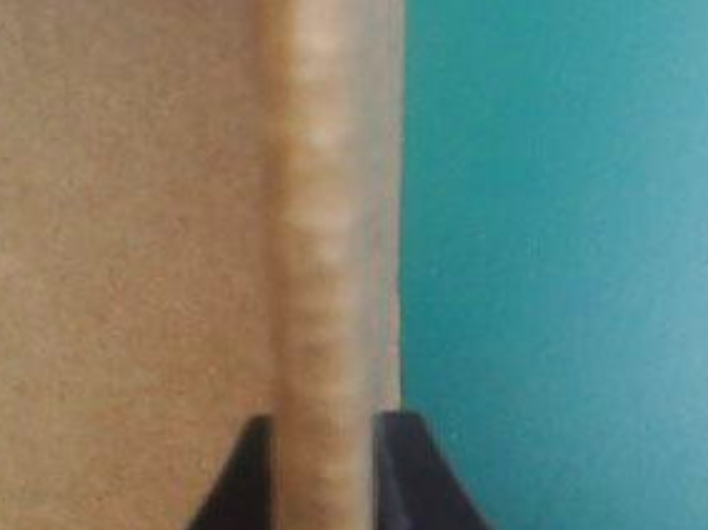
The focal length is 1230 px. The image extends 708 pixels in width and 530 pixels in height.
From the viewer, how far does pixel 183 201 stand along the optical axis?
0.171m

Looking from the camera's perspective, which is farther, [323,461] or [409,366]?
[409,366]

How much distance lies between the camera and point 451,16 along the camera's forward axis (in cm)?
48.1

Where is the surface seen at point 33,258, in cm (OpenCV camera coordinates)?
(-4.6, -0.1, 17.6)

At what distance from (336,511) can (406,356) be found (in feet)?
1.153

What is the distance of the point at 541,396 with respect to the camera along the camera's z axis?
0.413 metres

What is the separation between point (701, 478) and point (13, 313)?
0.266 meters

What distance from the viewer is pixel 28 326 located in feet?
0.587

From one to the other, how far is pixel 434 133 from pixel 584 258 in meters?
0.078

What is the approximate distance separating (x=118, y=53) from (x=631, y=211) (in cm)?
28.9

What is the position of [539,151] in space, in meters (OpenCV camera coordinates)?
(0.067, -0.041, 0.446)

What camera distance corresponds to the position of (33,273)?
17.7cm

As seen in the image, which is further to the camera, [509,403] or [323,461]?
[509,403]

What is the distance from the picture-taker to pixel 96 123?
6.67 inches

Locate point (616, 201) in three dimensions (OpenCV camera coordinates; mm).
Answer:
(91, -22, 429)

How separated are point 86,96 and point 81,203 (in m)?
0.015

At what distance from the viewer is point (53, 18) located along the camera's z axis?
0.544 feet

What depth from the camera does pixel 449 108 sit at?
1.526 feet

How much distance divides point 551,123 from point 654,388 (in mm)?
105

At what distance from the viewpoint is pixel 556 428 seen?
0.408 m
